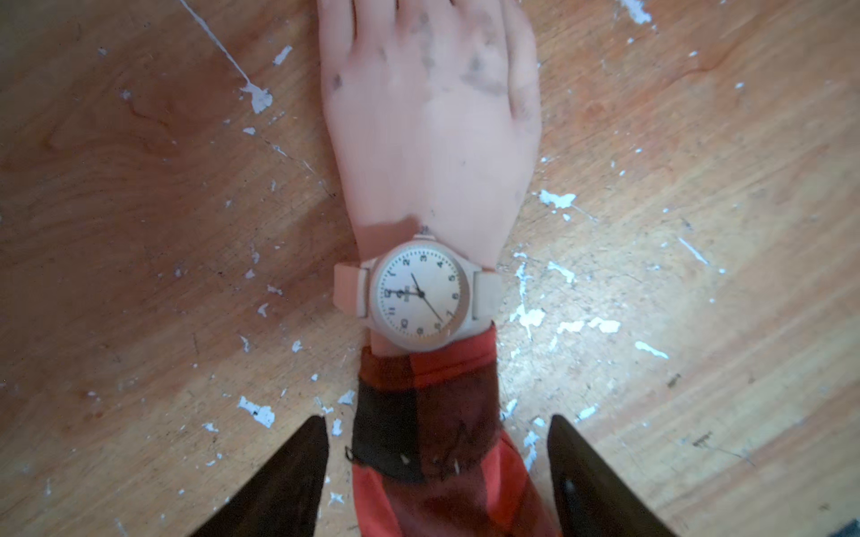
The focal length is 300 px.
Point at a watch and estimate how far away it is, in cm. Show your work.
Location: (419, 293)
Opposite edges: (364, 261), (482, 330)
Apparent span = √((482 − 364)² + (330 − 261)²) = 137 px
Actual span ≈ 4.7 cm
Depth = focal length × actual span ÷ apparent span = 300 × 4.7 ÷ 137 = 10.3 cm
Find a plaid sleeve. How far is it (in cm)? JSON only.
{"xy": [440, 476], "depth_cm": 10.4}
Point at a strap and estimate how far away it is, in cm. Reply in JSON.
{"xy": [488, 280], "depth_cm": 10.4}
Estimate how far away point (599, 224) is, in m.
0.148
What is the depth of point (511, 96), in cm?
12.0
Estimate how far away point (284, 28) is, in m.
0.133
